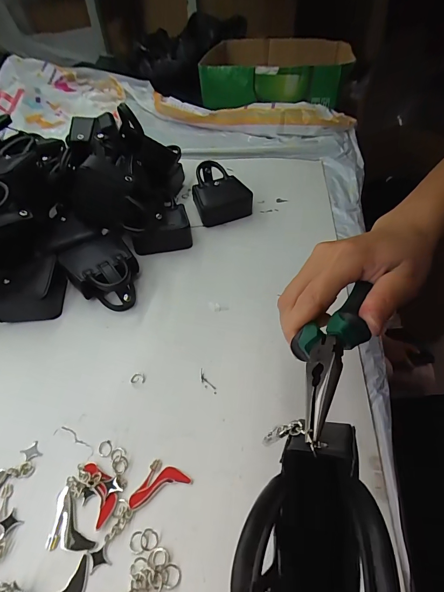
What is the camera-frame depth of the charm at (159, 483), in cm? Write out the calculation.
Edges: (128, 506), (190, 477)
True size across the view ≈ 5.2 cm
Size in pixels = √((190 - 128)² + (506 - 477)²) = 68 px
Focal length ≈ 330 px
Depth = focal length × true size / size in pixels = 330 × 5.2 / 68 = 25.2 cm
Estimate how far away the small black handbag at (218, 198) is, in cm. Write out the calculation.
Edges: (211, 160), (211, 227)
True size across the view ≈ 9.9 cm
Size in pixels = 227 - 160 = 67 px
Depth = focal length × true size / size in pixels = 330 × 9.9 / 67 = 48.8 cm
